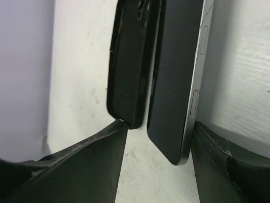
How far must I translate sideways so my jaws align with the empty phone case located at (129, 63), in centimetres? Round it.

3 centimetres left

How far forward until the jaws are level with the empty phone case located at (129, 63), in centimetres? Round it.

9 centimetres

